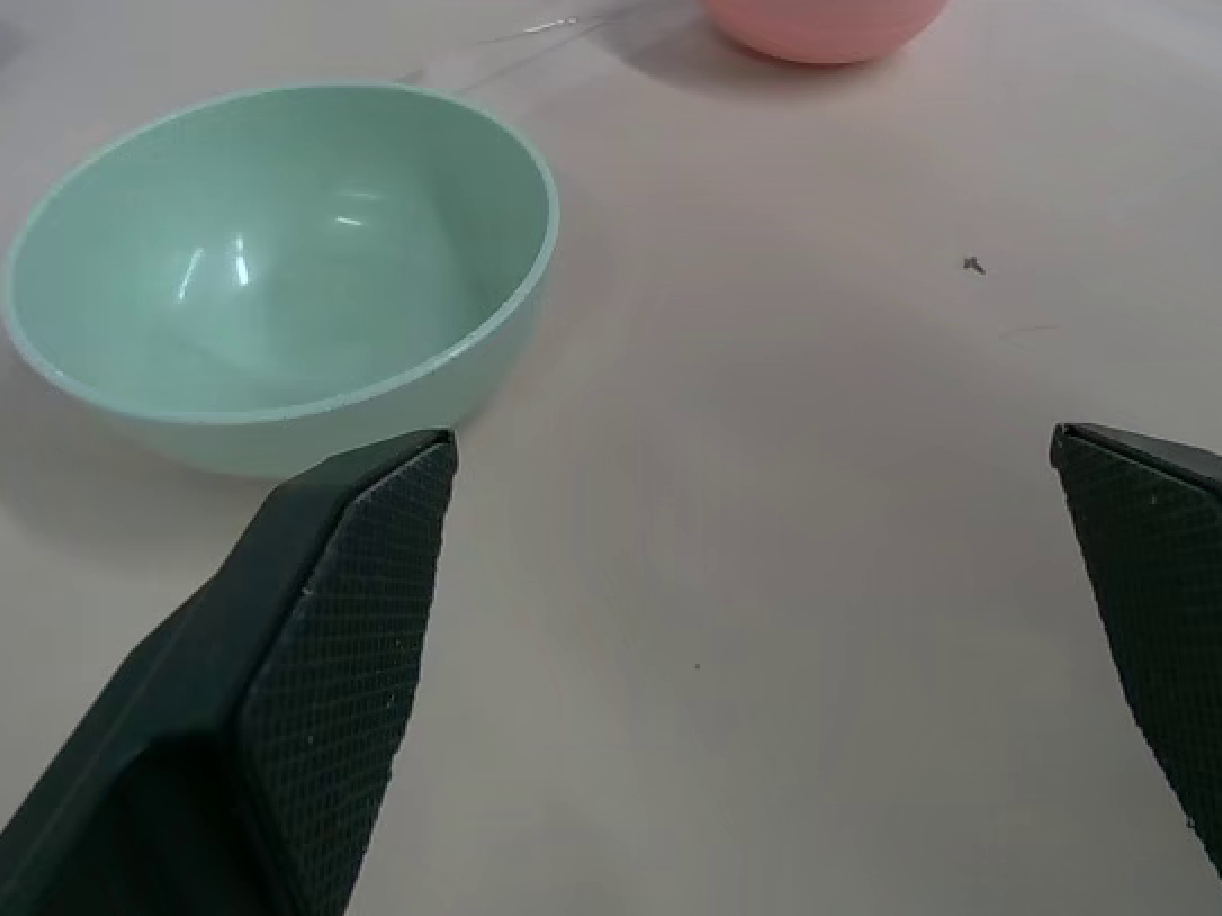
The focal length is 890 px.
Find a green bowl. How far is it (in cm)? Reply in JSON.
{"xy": [282, 277], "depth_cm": 28.0}
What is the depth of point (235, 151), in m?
0.275
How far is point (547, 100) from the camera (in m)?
0.383
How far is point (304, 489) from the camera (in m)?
0.077
